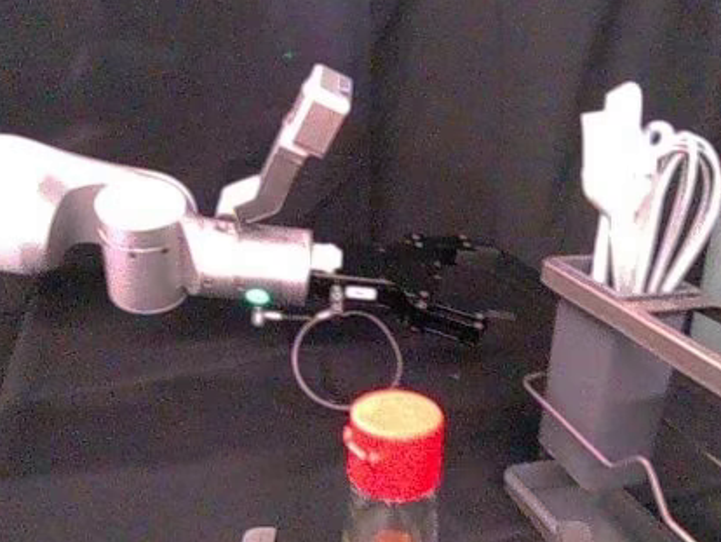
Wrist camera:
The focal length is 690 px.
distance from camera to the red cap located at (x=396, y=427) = 20.5 centimeters
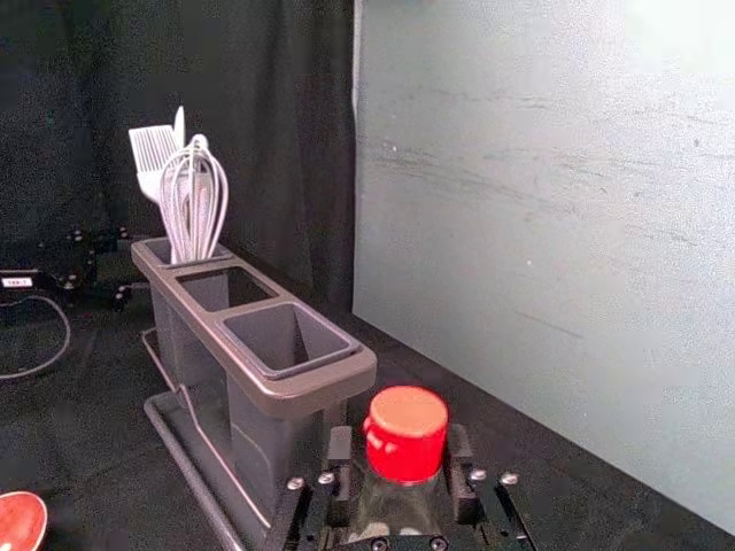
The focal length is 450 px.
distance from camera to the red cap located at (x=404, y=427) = 16.6 centimeters
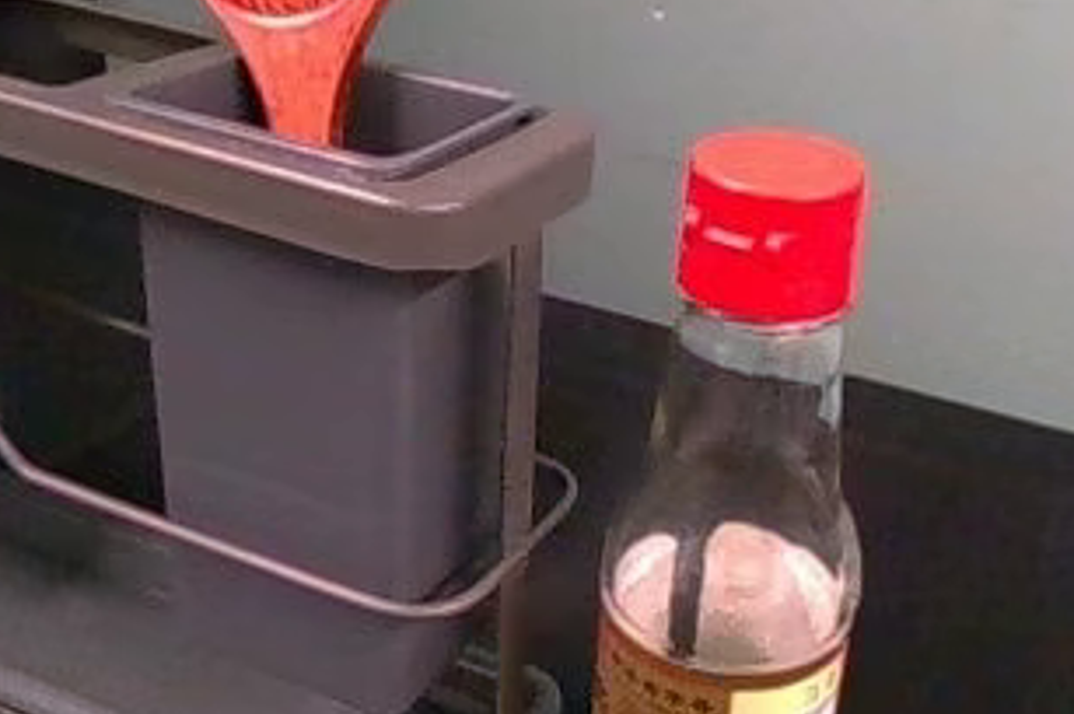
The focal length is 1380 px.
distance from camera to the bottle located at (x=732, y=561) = 23.1 centimeters
